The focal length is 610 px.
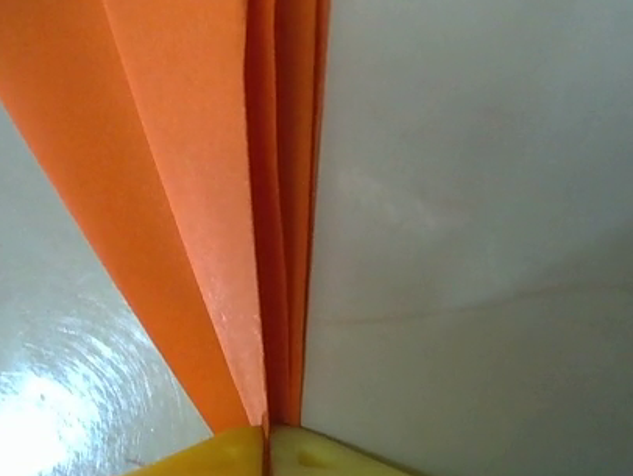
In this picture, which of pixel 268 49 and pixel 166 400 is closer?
pixel 268 49

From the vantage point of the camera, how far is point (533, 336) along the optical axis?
2.52 inches

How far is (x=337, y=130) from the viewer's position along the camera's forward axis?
0.069m

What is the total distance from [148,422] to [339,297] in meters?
0.056

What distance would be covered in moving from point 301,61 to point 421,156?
0.055 feet

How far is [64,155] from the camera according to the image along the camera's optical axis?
0.324ft

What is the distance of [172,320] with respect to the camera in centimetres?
9.8

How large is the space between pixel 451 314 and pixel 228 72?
0.124ft

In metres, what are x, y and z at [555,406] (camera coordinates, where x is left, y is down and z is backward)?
(-0.025, 0.017, -0.065)

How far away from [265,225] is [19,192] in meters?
0.061

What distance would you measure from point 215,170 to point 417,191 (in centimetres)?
2.7

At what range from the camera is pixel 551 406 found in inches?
2.58

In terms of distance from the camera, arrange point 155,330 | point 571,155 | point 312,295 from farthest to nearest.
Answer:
point 155,330, point 312,295, point 571,155

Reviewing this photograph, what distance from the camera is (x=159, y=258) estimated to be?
95mm

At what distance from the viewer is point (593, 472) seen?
0.214 feet

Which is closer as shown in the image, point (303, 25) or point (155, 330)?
point (303, 25)

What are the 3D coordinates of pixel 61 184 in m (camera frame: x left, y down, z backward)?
(0.044, -0.009, -0.101)

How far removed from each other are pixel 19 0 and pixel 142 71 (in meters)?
0.031

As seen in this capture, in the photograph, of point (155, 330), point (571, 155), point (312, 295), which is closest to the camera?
point (571, 155)

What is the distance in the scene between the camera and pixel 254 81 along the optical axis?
7.1 cm

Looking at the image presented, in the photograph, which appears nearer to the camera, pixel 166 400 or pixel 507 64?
pixel 507 64

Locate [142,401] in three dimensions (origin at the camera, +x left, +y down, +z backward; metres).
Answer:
(0.032, 0.030, -0.111)

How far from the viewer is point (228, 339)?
0.089 metres
